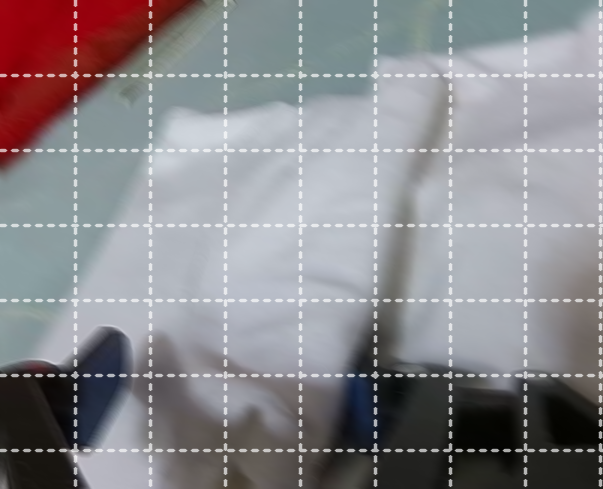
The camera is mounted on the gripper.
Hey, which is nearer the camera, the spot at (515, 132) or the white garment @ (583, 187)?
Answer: the white garment @ (583, 187)
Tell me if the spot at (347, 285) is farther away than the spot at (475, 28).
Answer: no
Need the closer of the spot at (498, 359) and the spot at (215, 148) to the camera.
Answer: the spot at (498, 359)
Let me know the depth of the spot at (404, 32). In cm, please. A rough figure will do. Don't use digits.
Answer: twenty-six centimetres
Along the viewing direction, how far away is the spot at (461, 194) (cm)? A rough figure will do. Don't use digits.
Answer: fourteen centimetres
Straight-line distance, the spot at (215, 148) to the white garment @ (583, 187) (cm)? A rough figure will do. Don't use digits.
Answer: fifteen centimetres
